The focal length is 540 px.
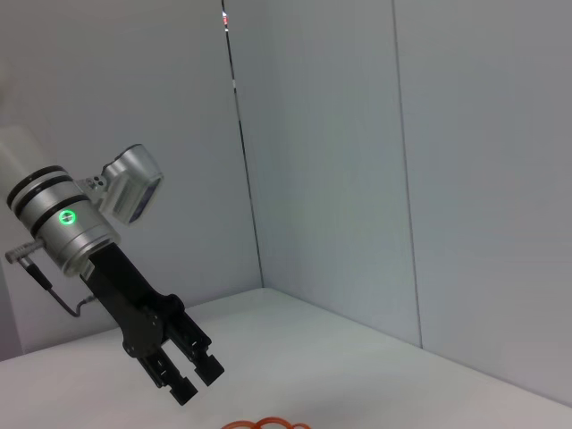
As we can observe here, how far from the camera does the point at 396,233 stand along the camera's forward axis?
63.7cm

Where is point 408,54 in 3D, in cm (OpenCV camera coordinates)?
(12.1, -16.6, 56.1)

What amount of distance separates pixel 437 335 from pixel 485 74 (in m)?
0.29

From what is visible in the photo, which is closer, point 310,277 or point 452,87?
point 452,87

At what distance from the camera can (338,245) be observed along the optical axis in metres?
0.75

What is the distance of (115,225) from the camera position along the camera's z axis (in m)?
0.86

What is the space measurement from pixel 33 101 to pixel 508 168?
0.65 meters

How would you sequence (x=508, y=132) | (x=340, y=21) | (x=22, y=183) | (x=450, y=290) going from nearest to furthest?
(x=22, y=183) < (x=508, y=132) < (x=450, y=290) < (x=340, y=21)

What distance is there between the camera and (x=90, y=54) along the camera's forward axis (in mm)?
813

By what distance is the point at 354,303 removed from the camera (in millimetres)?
747

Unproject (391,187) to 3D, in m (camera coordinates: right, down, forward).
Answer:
(0.115, -0.033, 0.627)

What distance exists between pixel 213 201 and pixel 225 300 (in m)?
0.17

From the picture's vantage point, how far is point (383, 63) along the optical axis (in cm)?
59.7

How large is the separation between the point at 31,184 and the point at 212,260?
0.56 metres

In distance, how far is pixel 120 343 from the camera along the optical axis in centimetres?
78.8

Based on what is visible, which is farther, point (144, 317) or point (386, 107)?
point (386, 107)

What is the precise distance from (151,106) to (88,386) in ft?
1.42

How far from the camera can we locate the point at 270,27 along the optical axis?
0.79 meters

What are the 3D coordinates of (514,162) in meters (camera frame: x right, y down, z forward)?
(0.195, -0.047, 0.478)

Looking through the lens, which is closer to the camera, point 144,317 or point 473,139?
point 144,317

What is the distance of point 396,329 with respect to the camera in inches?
26.62

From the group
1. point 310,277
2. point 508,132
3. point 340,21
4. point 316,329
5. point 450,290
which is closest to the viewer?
point 508,132

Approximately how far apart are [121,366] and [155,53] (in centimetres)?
47.8
